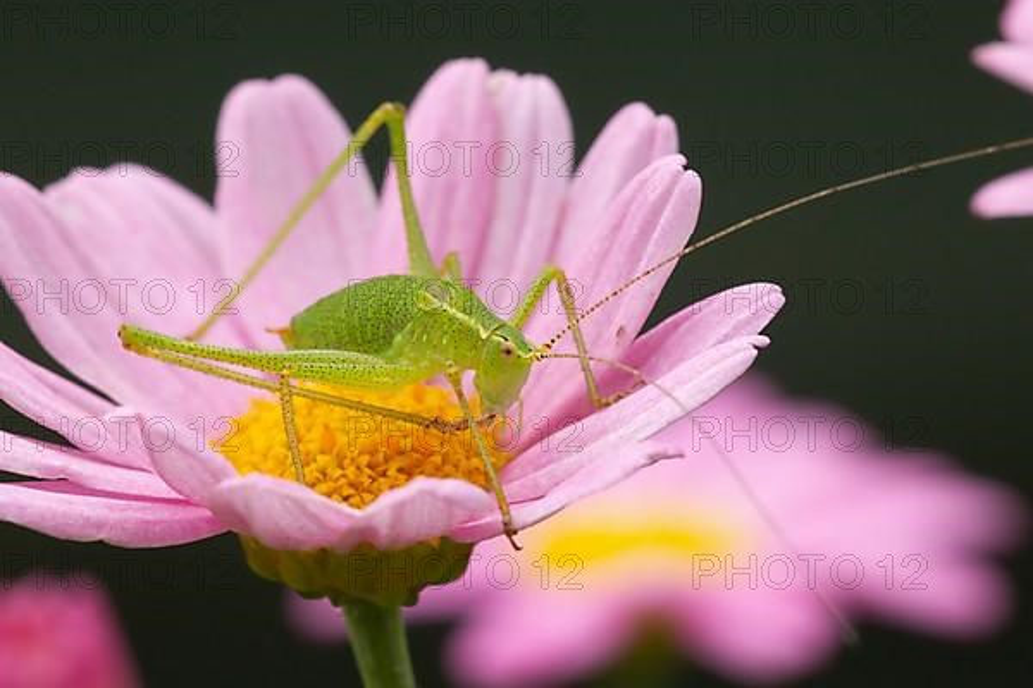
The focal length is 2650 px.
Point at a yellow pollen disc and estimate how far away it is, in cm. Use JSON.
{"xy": [360, 444], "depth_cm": 14.5}
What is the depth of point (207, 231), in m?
0.17
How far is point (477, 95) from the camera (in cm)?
16.4
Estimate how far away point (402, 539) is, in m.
0.13
